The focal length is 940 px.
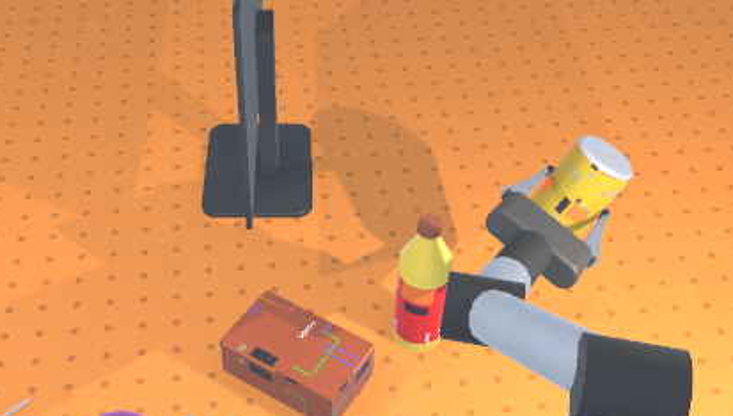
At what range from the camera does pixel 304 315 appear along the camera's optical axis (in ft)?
3.96

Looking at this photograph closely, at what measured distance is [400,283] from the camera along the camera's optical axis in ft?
3.91

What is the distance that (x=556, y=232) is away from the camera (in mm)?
986

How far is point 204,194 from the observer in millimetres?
1441

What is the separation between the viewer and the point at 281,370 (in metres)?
1.15

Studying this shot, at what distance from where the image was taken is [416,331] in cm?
122.8

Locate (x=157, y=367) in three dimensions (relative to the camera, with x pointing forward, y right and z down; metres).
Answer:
(1.217, -0.274, 0.208)

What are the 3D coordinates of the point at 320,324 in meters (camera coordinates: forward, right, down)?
(1.199, -0.060, 0.148)

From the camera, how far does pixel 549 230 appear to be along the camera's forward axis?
3.218 ft

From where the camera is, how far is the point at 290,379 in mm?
1140

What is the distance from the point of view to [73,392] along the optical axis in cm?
118.3
